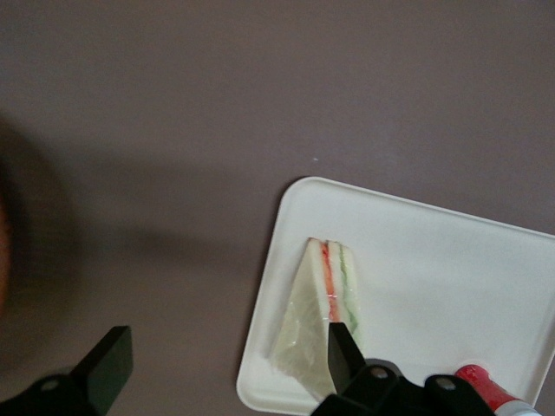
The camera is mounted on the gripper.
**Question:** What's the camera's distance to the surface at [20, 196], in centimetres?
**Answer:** The camera is 30.9 cm from the surface at [20, 196].

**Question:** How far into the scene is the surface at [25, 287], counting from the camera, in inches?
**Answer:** That's 12.7 in.

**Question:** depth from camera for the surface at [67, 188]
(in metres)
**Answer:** 0.314 m or so.

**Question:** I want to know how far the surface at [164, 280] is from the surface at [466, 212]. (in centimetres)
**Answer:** Looks like 33.4 cm.

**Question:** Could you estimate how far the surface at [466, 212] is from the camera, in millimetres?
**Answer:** Around 373 mm.

